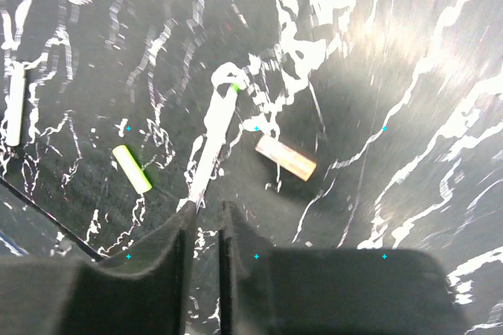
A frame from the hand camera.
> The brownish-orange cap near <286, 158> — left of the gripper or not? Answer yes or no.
No.
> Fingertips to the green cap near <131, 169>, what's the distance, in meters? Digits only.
0.115
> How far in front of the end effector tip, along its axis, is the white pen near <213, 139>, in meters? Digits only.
0.074
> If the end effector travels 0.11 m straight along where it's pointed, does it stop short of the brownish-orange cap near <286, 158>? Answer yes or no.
No.
